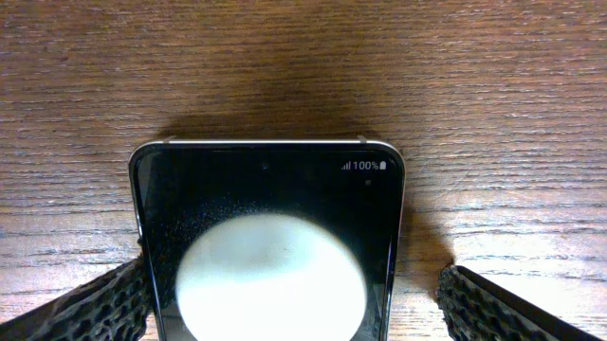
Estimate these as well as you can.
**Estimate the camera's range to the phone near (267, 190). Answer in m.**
0.080

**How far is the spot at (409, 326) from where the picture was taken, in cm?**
10.3

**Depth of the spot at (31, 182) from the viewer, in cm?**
8.9

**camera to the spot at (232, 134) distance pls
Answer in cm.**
8.5

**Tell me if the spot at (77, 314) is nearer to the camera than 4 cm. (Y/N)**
N

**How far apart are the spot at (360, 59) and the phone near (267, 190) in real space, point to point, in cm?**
4.1

